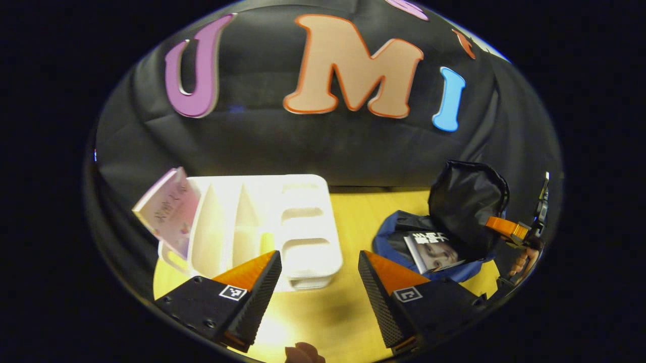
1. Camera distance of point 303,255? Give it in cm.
23.0
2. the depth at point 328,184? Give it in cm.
54.4
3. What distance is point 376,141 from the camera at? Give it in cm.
43.0
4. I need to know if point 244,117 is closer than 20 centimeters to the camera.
No.
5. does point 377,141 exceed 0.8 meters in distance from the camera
No.
